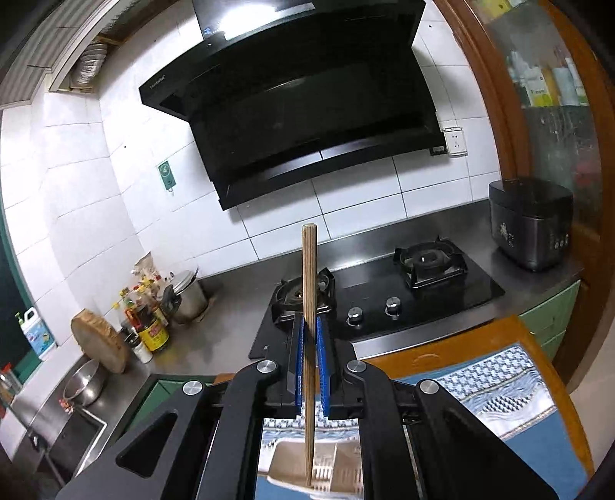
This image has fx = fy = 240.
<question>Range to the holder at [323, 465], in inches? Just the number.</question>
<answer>8.5</answer>
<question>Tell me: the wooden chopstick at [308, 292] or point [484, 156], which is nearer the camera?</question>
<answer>wooden chopstick at [308, 292]</answer>
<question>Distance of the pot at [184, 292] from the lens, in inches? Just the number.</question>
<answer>36.5</answer>
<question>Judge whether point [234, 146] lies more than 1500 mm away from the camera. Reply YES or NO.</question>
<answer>NO</answer>
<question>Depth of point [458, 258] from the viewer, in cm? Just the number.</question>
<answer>62.1</answer>
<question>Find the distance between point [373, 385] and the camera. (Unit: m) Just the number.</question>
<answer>0.068</answer>
